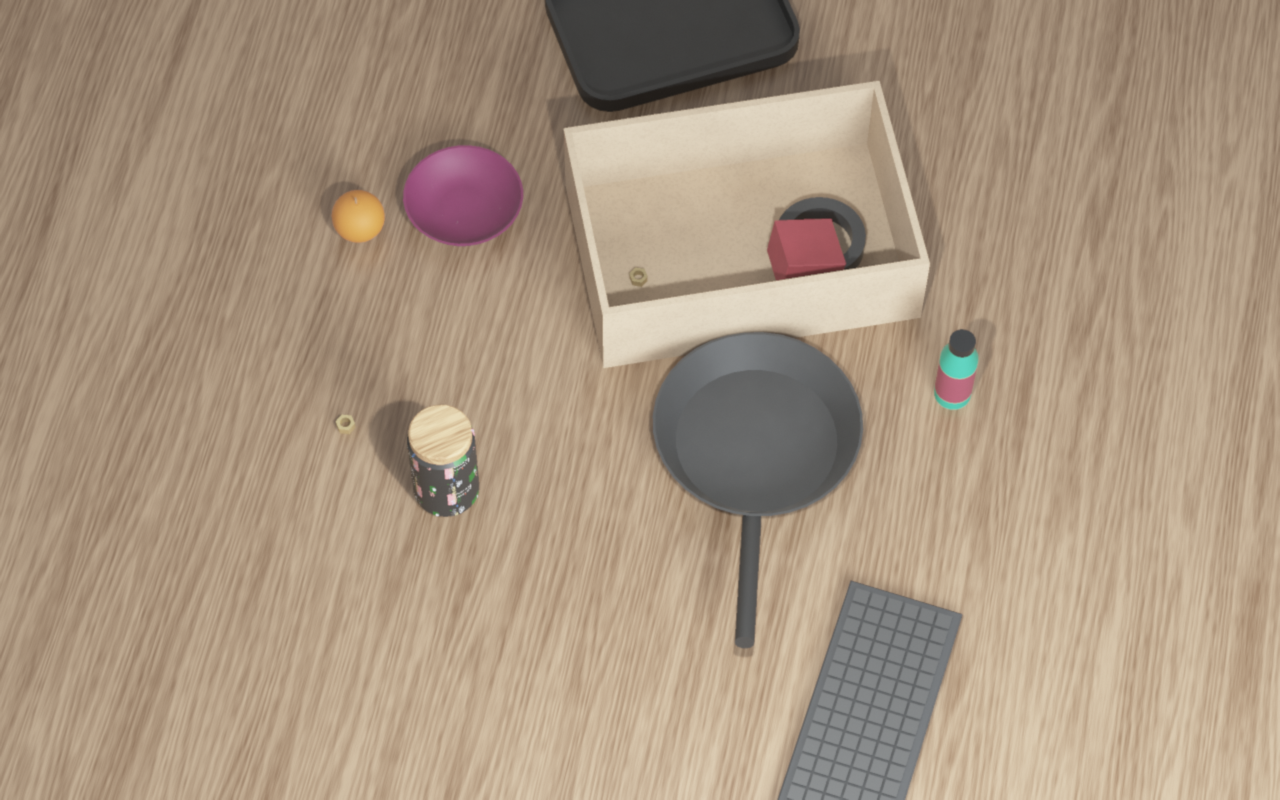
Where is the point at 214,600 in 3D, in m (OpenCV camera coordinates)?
(-0.475, 0.224, 3.290)

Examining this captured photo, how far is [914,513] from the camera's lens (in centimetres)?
334.7

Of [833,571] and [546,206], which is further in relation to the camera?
[546,206]

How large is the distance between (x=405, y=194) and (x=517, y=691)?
64.9cm

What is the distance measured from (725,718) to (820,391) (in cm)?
42.2

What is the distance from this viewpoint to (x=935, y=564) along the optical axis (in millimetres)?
3316

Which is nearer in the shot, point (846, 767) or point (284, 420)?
point (846, 767)

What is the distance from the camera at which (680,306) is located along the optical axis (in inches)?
131.92

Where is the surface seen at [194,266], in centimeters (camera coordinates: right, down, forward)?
(-53.0, -15.9, 350.6)

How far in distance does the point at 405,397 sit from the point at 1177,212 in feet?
3.13

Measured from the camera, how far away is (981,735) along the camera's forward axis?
321.4 centimetres

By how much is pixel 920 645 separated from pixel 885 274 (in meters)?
0.43

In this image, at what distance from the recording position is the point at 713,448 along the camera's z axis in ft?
11.10

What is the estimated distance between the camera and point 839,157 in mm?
3583

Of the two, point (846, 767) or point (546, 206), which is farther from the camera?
point (546, 206)

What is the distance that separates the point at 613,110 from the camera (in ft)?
11.87

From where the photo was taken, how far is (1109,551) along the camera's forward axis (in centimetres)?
332.5
